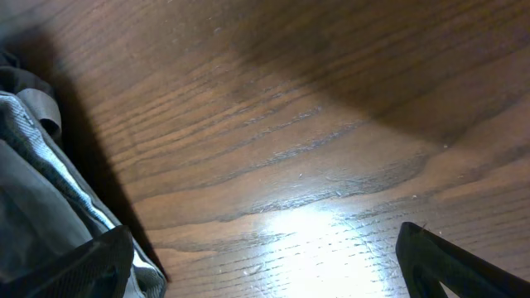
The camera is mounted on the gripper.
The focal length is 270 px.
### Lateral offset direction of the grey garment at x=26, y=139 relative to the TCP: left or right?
For the grey garment at x=26, y=139, it's left.

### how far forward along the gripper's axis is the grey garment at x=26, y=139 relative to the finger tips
About 9.0cm, forward only.

